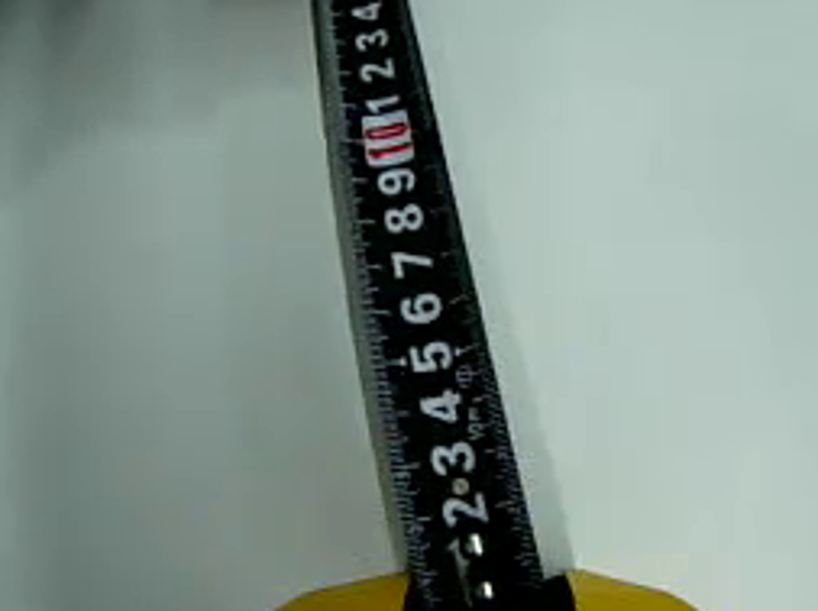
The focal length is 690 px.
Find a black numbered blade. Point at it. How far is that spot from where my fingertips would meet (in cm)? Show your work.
Where the fingertips would meet: pixel (507, 546), depth ~ 12.5 cm
Black numbered blade: pixel (451, 463), depth ~ 11.4 cm
Ahead = object depth - fingertip depth = 11.4 - 12.5 = -1.1 cm
Right of the fingertips ~ -1.0 cm
Down from the fingertips ~ -2.2 cm
Total distance = sqrt(ahead**2 + right**2 + down**2) = sqrt((-1.1)**2 + (-1.0)**2 + (-2.2)**2) = 2.7 cm
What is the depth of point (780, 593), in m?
0.12
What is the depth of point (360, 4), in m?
0.17
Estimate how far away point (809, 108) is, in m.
0.17
